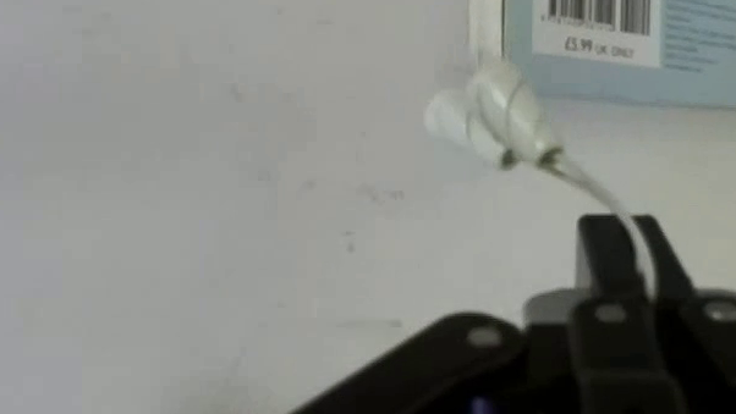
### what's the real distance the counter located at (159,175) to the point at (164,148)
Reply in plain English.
distance from the counter located at (159,175) to the point at (164,148) is roughly 5 mm

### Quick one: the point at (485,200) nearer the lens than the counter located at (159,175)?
no

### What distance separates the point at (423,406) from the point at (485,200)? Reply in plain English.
Measured in 3D, the distance from the point at (423,406) to the point at (485,200) is 126 mm.

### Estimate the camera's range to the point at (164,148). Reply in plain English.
Seen from the camera, the point at (164,148) lies at a depth of 180 mm.

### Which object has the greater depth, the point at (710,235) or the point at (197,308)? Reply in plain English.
Given the point at (710,235) and the point at (197,308), the farther one from the lens is the point at (710,235).

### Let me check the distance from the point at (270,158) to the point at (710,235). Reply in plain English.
As the crow flies, the point at (270,158) to the point at (710,235) is 161 mm.

